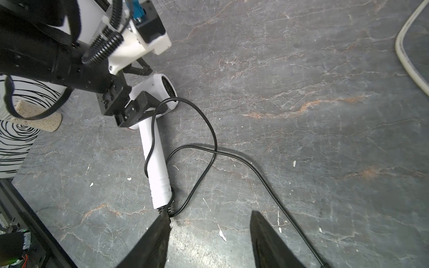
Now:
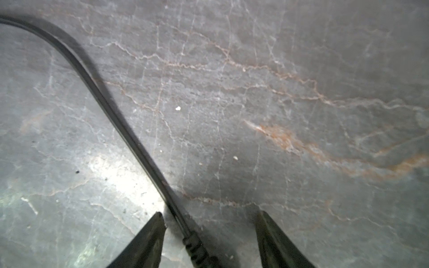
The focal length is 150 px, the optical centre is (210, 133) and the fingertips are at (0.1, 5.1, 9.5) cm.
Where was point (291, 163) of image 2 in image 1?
[261, 121]
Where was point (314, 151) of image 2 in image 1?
[268, 115]
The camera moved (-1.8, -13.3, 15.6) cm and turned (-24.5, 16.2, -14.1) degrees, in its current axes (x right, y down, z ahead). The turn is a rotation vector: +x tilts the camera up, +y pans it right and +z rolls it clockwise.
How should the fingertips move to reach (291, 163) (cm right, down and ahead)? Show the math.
In image 1: (261, 121)
Lens distortion: small
Without the rotation = (261, 121) rotated by (24.5, -16.2, 14.1) degrees = (229, 62)
Parallax in y = 62 - 163 = -101 px
Pixels from centre = 62 - 133 = -71 px
Depth = (focal length · move down - pixels from centre · move ahead) / parallax = (150 · (-13.3) - (-71) · 15.6) / (-101) = (-1995 - (-1107.6)) / (-101) = -887.4 / (-101) = 8.8 cm
Right of the camera = (x - centre x) · depth / focal length = (291 - 210) · 8.8 / 150 = 4.8 cm
Down from the camera = (y - centre y) · depth / focal length = (163 - 133) · 8.8 / 150 = 1.8 cm
Offset = (right, down, depth) - fingertips = (4.8, 1.8, 8.8) - (0.1, 5.1, 9.5) = (4.7, -3.3, -0.7) cm
Is that point where the fingertips would close? no
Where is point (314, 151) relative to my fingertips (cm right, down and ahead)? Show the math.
In image 1: (268, 115)
Lens distortion: small
Without the rotation = (268, 115) rotated by (24.5, -16.2, 14.1) degrees = (238, 58)
Parallax in y = 58 - 151 = -93 px
Pixels from centre = 58 - 133 = -75 px
Depth = (focal length · move down - pixels from centre · move ahead) / parallax = (150 · (-13.3) - (-75) · 15.6) / (-93) = (-1995 - (-1170)) / (-93) = -825 / (-93) = 8.9 cm
Right of the camera = (x - centre x) · depth / focal length = (314 - 210) · 8.9 / 150 = 6.2 cm
Down from the camera = (y - centre y) · depth / focal length = (151 - 133) · 8.9 / 150 = 1.1 cm
Offset = (right, down, depth) - fingertips = (6.2, 1.1, 8.9) - (0.1, 5.1, 9.5) = (6.1, -4.0, -0.6) cm
Is that point where the fingertips would close? no
